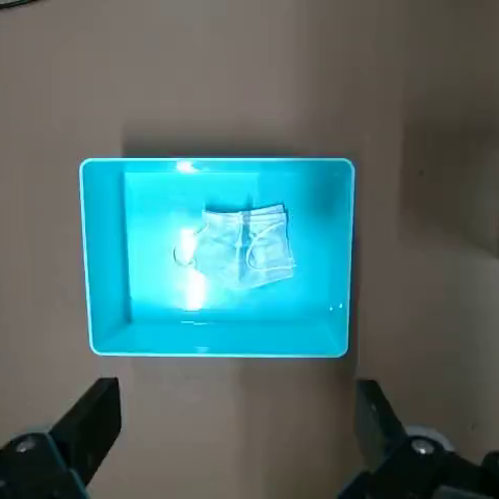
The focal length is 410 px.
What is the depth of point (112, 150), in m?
0.56
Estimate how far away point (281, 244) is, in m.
0.58
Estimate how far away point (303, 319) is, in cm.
59.5
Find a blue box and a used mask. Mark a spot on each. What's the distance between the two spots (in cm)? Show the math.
Blue box: pixel (105, 261), depth ≈ 52.7 cm
Used mask: pixel (240, 244), depth ≈ 57.4 cm
Gap in the image plane ≈ 17.6 cm
Depth gap = 57.4 - 52.7 = 4.7 cm
Total distance = √(gap in the image plane² + depth gap²) = √(17.6² + 4.7²) = 18.2 cm
